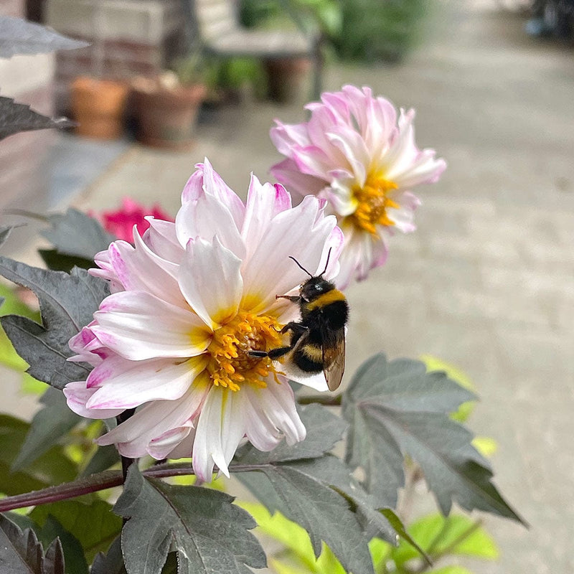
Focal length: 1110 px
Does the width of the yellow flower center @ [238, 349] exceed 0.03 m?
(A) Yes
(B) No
B
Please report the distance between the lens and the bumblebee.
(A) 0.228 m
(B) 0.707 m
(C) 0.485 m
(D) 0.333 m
A
